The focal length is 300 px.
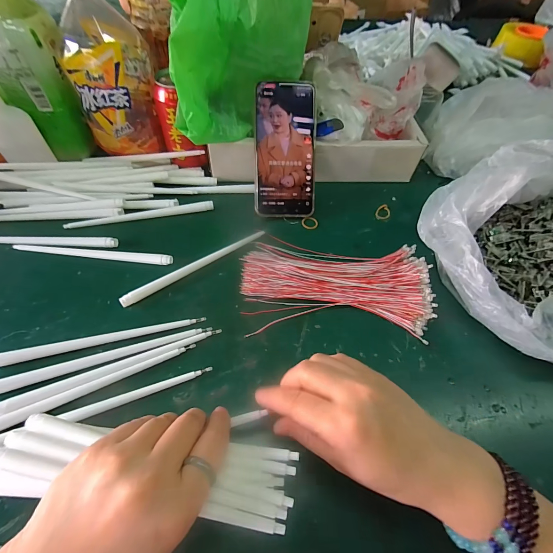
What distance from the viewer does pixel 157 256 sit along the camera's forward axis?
336 mm

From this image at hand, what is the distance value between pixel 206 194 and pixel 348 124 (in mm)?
210

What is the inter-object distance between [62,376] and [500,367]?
0.414 meters

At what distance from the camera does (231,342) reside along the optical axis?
294mm

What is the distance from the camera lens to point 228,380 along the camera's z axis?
0.896ft

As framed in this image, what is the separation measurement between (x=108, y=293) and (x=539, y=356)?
440 mm

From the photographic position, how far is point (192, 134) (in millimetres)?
353

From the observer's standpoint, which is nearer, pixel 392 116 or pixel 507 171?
pixel 507 171

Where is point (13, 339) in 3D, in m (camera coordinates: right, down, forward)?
(-0.252, 0.061, 0.283)

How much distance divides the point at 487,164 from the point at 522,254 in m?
0.118

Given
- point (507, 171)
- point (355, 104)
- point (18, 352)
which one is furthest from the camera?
point (355, 104)

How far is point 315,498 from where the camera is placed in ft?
0.732

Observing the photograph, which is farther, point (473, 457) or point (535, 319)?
point (535, 319)

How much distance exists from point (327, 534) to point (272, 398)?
110 mm

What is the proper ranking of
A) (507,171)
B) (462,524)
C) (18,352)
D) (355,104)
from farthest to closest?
(355,104)
(507,171)
(18,352)
(462,524)

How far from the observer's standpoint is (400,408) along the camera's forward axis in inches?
7.15

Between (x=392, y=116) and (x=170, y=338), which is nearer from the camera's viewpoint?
(x=170, y=338)

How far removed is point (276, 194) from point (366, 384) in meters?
0.273

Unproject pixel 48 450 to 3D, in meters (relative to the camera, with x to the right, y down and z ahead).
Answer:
(-0.144, 0.110, 0.186)

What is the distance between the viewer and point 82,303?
0.308m

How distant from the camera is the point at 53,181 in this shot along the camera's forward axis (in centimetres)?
39.1

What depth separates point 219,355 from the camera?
0.285 metres

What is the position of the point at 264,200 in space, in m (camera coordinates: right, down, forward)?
(-0.016, -0.099, 0.387)
